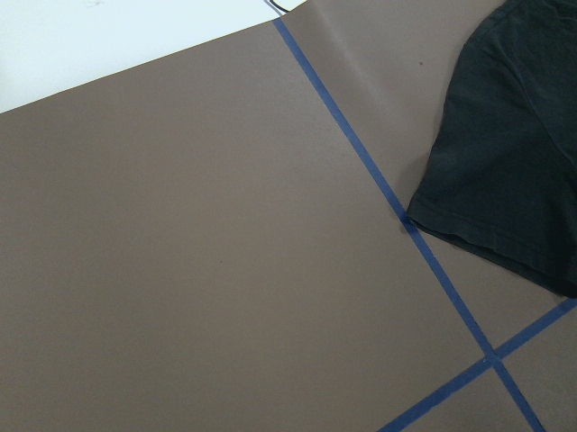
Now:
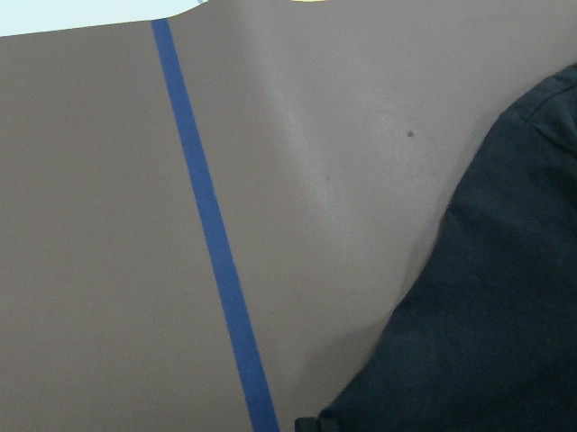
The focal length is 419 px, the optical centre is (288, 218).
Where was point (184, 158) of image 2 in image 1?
[318, 94]
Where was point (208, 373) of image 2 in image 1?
[363, 183]
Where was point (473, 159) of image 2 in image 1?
[454, 71]
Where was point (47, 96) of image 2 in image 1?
[240, 74]
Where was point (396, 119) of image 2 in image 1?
[412, 56]
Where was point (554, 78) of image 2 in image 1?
[488, 19]
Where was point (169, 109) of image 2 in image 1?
[301, 70]
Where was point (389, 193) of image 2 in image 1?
[418, 95]
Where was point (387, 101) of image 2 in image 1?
[405, 47]
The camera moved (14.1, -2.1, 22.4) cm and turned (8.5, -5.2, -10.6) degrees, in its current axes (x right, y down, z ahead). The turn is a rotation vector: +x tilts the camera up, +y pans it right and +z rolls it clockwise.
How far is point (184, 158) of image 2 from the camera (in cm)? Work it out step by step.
In image 1: (318, 94)
Lens distortion: small
Without the rotation = (318, 94) rotated by (-8.5, 5.2, 10.6) degrees = (371, 169)
Shift in x = 371 - 184 = 187 px
Pixels from centre = 371 - 288 = 83 px
Depth = (focal length × move right - pixels from centre × move ahead) / shift = (419 × 14.1 - 83 × 22.4) / 187 = (5907.9 - 1859.2) / 187 = 4048.7 / 187 = 21.7 cm
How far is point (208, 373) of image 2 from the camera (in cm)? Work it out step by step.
In image 1: (363, 183)
Lens distortion: small
Without the rotation = (363, 183) rotated by (-8.5, 5.2, 10.6) degrees = (402, 263)
Shift in x = 402 - 208 = 194 px
Pixels from centre = 402 - 288 = 114 px
Depth = (focal length × move right - pixels from centre × move ahead) / shift = (419 × 14.1 - 114 × 22.4) / 194 = (5907.9 - 2553.6) / 194 = 3354.3 / 194 = 17.3 cm
